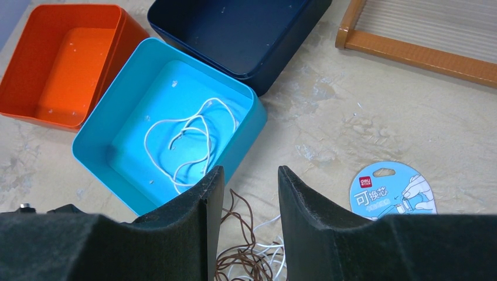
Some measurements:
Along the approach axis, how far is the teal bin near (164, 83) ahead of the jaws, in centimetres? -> The teal bin near (164, 83): 21.9 centimetres.
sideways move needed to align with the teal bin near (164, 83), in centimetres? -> 12.7 centimetres left to line up with the teal bin near (164, 83).
